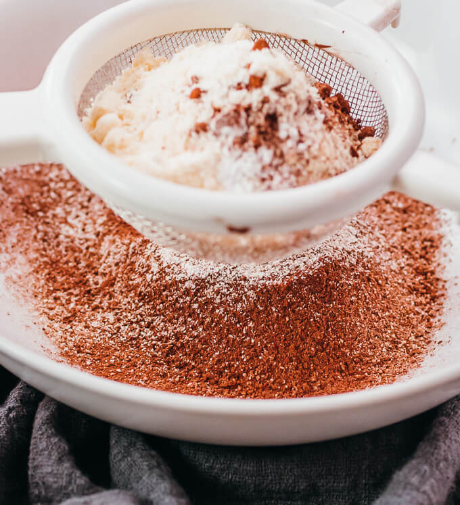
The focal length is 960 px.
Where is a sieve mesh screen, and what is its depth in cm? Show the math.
Location: (291, 47)
Opposite edges: (105, 63), (375, 90)
Size in the image = √((375 - 105)² + (90 - 63)²) = 271 px
Real size ≈ 11.8 cm
Distance = focal length × real size / size in the image = 960 × 11.8 / 271 = 41.8 cm
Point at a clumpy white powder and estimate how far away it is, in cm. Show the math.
Location: (227, 119)
Opposite edges: (91, 105), (377, 140)
Size in the image = √((377 - 91)² + (140 - 105)²) = 288 px
Real size ≈ 10.7 cm
Distance = focal length × real size / size in the image = 960 × 10.7 / 288 = 35.7 cm
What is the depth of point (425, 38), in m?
0.53
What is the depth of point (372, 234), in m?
0.44
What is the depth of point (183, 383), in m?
0.39
